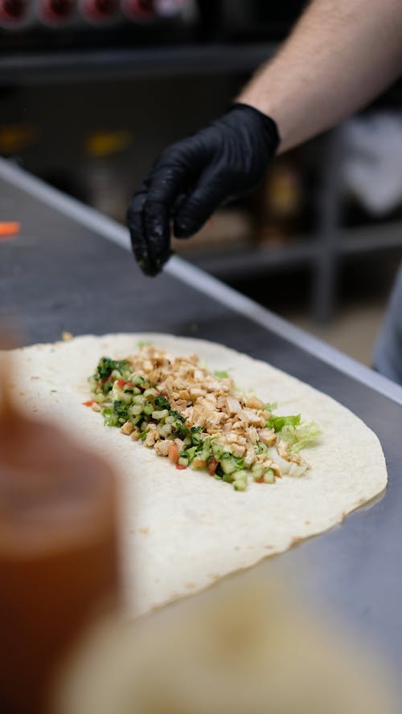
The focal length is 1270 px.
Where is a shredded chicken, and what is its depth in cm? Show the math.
Location: (208, 408)
Edges: (128, 358), (301, 463)
Size in pixels = √((301 - 128)² + (463 - 358)²) = 202 px
Actual size ≈ 16.0 cm
Distance = focal length · actual size / size in pixels = 1270 · 16.0 / 202 = 100.6 cm
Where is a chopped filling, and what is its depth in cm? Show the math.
Location: (198, 418)
Edges: (93, 374), (307, 464)
Size in pixels = √((307 - 93)² + (464 - 374)²) = 232 px
Actual size ≈ 18.2 cm
Distance = focal length · actual size / size in pixels = 1270 · 18.2 / 232 = 99.6 cm
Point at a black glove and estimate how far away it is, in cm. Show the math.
Location: (198, 181)
Edges: (133, 246), (264, 115)
Size in pixels = √((264 - 133)² + (246 - 115)²) = 185 px
Actual size ≈ 17.6 cm
Distance = focal length · actual size / size in pixels = 1270 · 17.6 / 185 = 120.8 cm
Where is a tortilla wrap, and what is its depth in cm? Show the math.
Location: (193, 500)
Edges: (16, 397), (341, 516)
Size in pixels = √((341 - 16)² + (516 - 397)²) = 346 px
Actual size ≈ 25.5 cm
Distance = focal length · actual size / size in pixels = 1270 · 25.5 / 346 = 93.6 cm
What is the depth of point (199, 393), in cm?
100.9
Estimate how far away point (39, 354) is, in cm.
112.2
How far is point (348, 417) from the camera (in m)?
1.03
